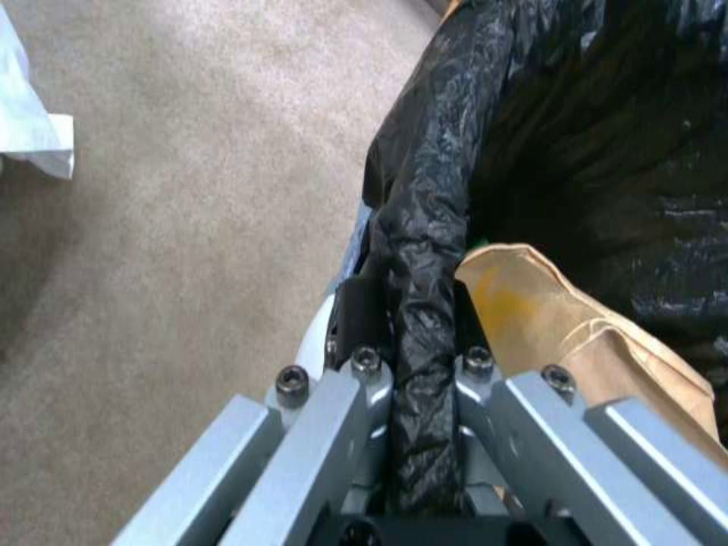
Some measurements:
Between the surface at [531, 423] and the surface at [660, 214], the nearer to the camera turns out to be the surface at [531, 423].
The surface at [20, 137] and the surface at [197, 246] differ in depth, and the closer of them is the surface at [20, 137].
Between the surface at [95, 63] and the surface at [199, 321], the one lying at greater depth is the surface at [95, 63].
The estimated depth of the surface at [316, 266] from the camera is 64.6 centimetres.
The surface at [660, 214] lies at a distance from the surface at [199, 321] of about 51.3 centimetres.
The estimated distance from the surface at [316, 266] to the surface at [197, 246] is 19.1 centimetres.
